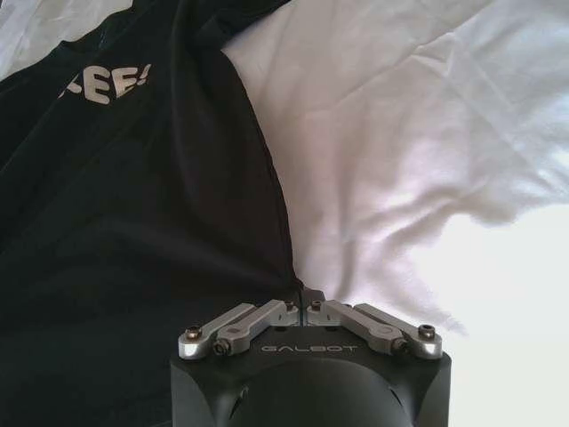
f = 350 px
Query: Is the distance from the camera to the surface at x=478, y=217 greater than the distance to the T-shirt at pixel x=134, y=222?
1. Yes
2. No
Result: 2
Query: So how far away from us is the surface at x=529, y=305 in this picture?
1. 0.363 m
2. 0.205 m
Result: 2
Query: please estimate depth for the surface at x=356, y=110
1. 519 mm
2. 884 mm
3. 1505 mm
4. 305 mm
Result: 4
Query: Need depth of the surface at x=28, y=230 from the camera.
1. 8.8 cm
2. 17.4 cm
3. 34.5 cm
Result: 3
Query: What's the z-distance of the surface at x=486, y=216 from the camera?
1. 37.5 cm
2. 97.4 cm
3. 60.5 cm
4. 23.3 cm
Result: 4
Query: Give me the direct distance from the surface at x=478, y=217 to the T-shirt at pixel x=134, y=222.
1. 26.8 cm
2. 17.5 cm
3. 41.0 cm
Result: 1
